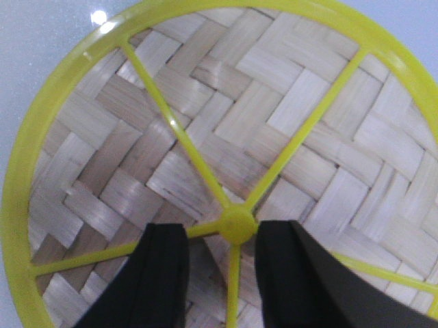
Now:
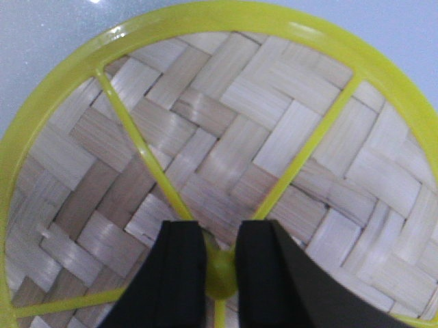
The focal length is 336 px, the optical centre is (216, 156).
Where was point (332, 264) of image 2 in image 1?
[341, 220]
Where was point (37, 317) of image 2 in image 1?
[56, 273]
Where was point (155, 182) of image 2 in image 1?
[175, 141]
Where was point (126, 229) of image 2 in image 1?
[147, 184]
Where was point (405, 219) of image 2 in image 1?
[410, 181]
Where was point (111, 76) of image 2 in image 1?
[135, 46]
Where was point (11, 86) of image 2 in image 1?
[38, 61]
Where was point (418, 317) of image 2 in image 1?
[424, 280]
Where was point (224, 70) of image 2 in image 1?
[240, 41]
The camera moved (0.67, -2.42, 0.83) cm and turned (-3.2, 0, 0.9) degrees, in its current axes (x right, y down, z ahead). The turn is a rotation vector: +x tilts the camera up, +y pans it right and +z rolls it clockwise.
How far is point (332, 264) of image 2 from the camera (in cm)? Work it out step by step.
Match in image 1: (341, 220)
Lens distortion: small
With the camera's turn undone = (341, 220) rotated by (3.2, 0, -0.9) degrees = (341, 199)
Parallax in y = 199 − 264 = -65 px
Pixels from centre = 199 − 156 = 43 px
Depth = (focal length × move down − pixels from centre × move ahead) ÷ parallax = (336 × (-2.42) − 43 × 0.83) ÷ (-65) = (-813.12 − 35.69) ÷ (-65) = -848.81 ÷ (-65) = 13.1 cm
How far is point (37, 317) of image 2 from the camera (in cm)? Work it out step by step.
Match in image 1: (56, 273)
Lens distortion: small
With the camera's turn undone = (56, 273) rotated by (3.2, 0, -0.9) degrees = (61, 255)
Parallax in y = 255 − 317 = -62 px
Pixels from centre = 255 − 156 = 99 px
Depth = (focal length × move down − pixels from centre × move ahead) ÷ parallax = (336 × (-2.42) − 99 × 0.83) ÷ (-62) = (-813.12 − 82.17) ÷ (-62) = -895.29 ÷ (-62) = 14.4 cm
